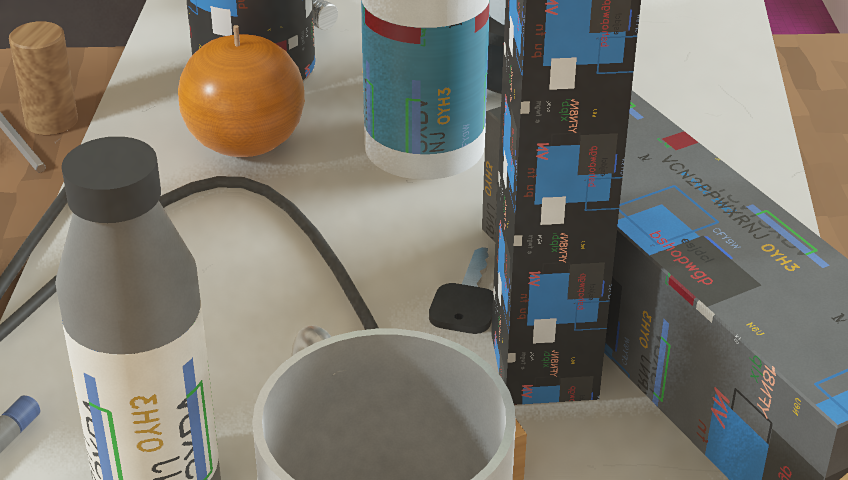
Q1. How much more distant than the bottle seen at (133, 321) is the cylinder seen at (43, 77)?
A1. 10.1 inches.

Q2. How much more distant than the mug seen at (383, 410) is the key seen at (465, 300)?
A2. 5.0 inches.

Q3. How much more distant than the spot at pixel (626, 97) is the spot at pixel (488, 121)?
A3. 5.5 inches.

Q4. I want the one farther from the camera, the spot at pixel (763, 180) or the spot at pixel (507, 474).
A4. The spot at pixel (763, 180).

Q5. Based on this photo, what's the distance between the bottle seen at (133, 321) and the mug seen at (383, 410)?
A5. 3.7 inches.

Q6. Is the spot at pixel (414, 102) more distant from the camera than 18 inches? True or false?
A6. True.

Q7. What depth does the camera see the spot at pixel (409, 321) at?
A7. 25.1 inches.

Q8. Checking: how far is the spot at pixel (288, 71) from my camera right now?
A8. 28.1 inches.

